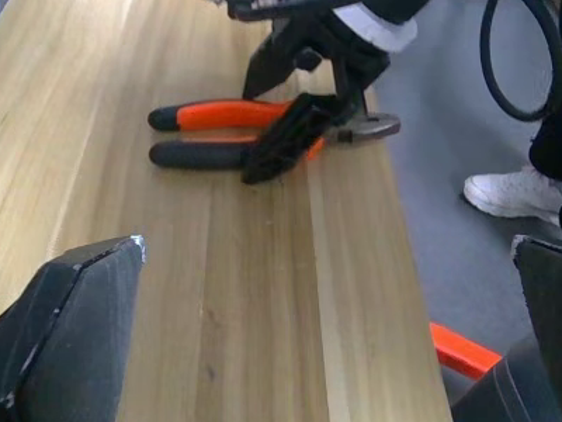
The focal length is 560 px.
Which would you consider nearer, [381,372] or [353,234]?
[381,372]

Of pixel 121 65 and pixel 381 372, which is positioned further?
pixel 121 65

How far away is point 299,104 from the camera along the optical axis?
11.28 inches

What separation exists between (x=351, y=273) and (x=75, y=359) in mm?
227

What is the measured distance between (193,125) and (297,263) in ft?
0.402

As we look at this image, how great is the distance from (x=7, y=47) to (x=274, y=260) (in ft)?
0.896

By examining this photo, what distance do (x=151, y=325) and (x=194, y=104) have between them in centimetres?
15.2

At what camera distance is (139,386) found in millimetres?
241

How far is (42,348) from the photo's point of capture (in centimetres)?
6.5

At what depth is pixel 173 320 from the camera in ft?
0.865

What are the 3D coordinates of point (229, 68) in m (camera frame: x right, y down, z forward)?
(-0.038, -0.106, 0.408)

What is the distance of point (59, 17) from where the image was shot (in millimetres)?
438

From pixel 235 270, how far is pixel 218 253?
14 millimetres

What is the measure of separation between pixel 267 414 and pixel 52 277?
18.0 centimetres

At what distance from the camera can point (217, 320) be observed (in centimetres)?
26.6

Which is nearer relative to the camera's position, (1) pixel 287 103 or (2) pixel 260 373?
(2) pixel 260 373

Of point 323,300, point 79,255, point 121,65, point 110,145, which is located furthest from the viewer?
point 121,65

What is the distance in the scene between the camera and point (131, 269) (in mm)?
100

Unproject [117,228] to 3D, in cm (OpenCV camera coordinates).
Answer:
(-8.9, 1.0, 29.8)

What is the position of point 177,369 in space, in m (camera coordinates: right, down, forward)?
(-0.046, 0.071, 0.248)

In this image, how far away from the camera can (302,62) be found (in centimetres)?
28.3

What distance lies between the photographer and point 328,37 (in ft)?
0.876

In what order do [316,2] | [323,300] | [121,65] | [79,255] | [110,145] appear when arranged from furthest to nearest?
1. [121,65]
2. [110,145]
3. [323,300]
4. [316,2]
5. [79,255]
